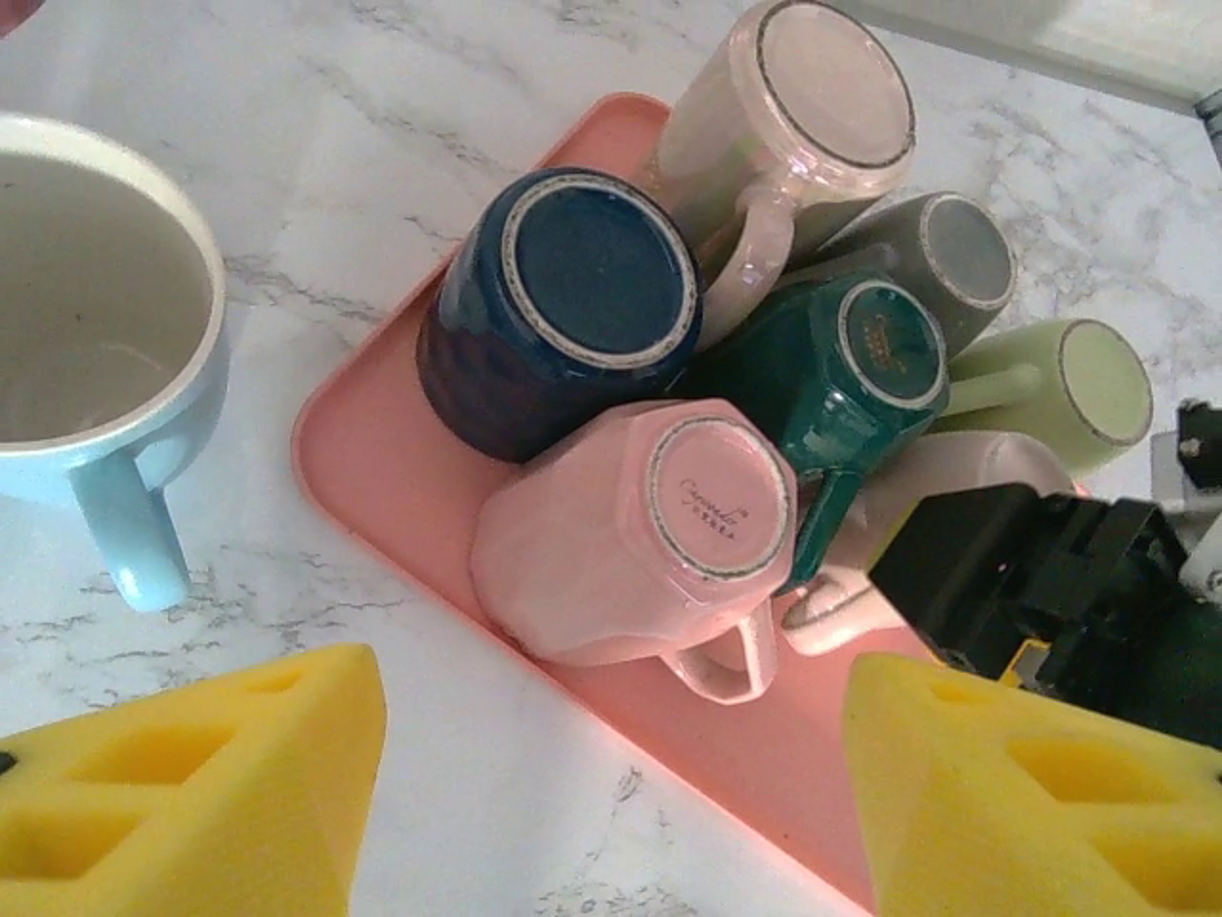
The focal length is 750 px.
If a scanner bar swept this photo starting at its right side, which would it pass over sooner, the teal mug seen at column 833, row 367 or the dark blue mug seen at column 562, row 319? the teal mug
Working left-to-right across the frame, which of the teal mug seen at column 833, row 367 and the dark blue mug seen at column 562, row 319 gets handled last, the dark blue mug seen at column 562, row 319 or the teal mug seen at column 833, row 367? the teal mug
